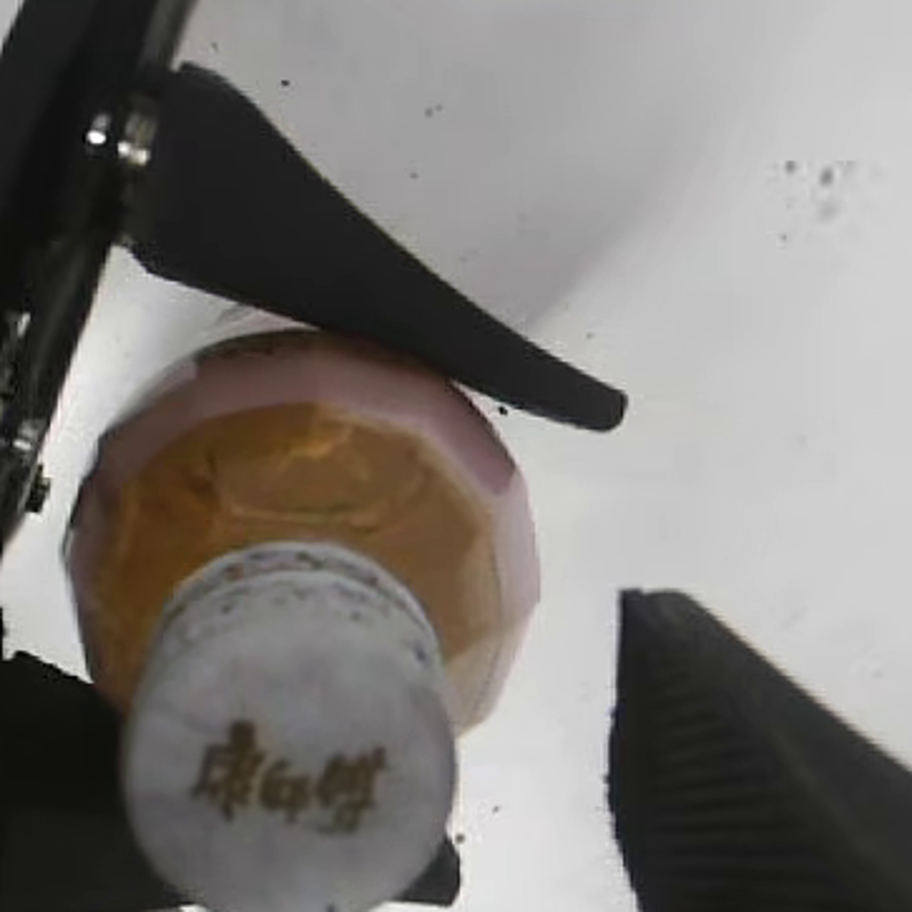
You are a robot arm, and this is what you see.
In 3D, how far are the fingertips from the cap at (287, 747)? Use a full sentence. The distance from the fingertips to the cap at (287, 747) is 21mm.
